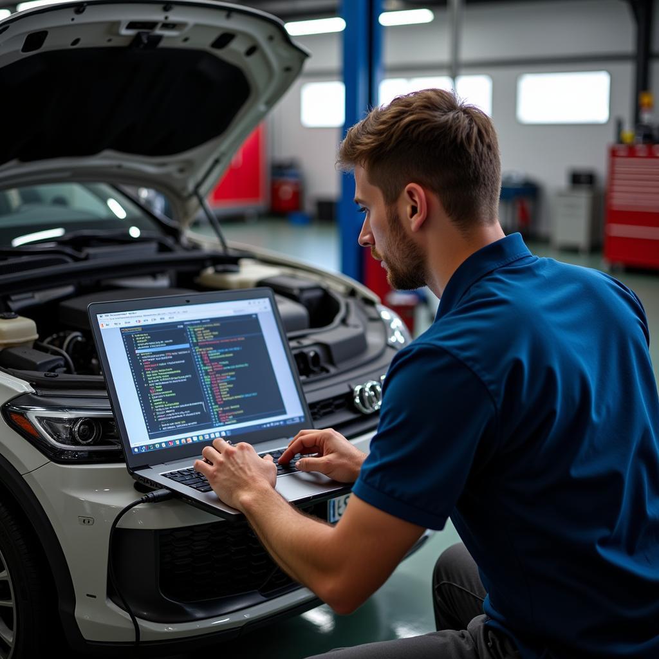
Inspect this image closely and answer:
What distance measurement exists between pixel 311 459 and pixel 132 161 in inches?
70.9

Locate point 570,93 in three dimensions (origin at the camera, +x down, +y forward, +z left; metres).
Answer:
(-3.20, 11.20, -3.27)

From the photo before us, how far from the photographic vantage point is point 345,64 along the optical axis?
5.21m

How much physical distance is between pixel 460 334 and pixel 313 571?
0.43 metres

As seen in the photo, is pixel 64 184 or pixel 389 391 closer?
pixel 389 391

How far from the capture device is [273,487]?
4.88 ft

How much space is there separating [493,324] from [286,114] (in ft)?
45.5

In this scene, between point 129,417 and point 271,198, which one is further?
point 271,198

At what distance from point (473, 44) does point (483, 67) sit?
1.21 ft

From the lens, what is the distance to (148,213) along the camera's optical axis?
11.4 ft

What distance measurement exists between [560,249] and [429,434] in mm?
9701

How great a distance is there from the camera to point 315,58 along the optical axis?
45.7 ft

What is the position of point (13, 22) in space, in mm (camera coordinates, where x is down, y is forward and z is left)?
(-774, 2082, 797)

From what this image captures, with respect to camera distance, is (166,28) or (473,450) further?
(166,28)

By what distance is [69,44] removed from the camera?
238cm

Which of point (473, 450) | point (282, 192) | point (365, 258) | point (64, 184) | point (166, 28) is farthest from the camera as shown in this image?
point (282, 192)

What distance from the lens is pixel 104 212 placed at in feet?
11.0

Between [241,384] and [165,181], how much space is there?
149cm

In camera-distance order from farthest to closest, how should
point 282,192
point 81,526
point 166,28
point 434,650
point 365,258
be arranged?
point 282,192
point 365,258
point 166,28
point 81,526
point 434,650

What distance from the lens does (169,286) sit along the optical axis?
2.98 meters

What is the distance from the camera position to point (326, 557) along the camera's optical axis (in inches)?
48.9

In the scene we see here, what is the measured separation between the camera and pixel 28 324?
7.27 feet

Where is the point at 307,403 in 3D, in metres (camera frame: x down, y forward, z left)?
(0.19, 2.13, 0.06)
